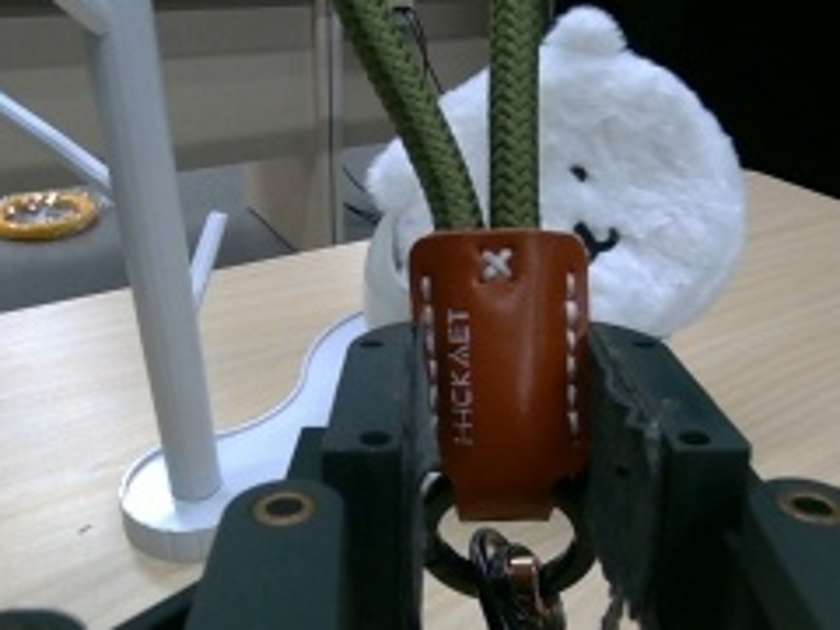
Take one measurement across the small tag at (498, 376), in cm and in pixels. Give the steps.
Actual size ~ 3.7 cm
Edge pixels: (498, 232), (498, 519)
Apparent size = 519 - 232 = 287 px
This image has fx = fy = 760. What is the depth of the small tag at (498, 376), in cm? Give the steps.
Distance from the camera = focal length * actual size / apparent size = 760 * 3.7 / 287 = 9.8 cm
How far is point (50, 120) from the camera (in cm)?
139.2
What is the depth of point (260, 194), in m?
2.022
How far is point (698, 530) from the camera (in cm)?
7.7
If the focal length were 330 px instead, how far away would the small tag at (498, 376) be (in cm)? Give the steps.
Distance from the camera = focal length * actual size / apparent size = 330 * 3.7 / 287 = 4.3 cm
